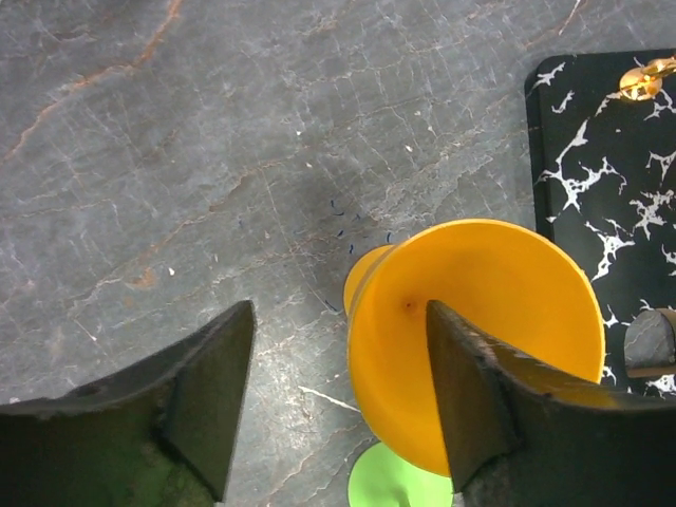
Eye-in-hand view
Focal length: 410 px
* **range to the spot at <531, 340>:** 0.17 m
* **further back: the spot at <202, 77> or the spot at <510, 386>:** The spot at <202, 77>
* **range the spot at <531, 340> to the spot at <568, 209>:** 0.15 m
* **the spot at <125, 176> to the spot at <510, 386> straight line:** 0.30 m
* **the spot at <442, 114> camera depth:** 0.30 m
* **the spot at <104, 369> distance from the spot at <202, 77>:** 0.22 m
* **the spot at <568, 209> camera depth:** 0.28 m
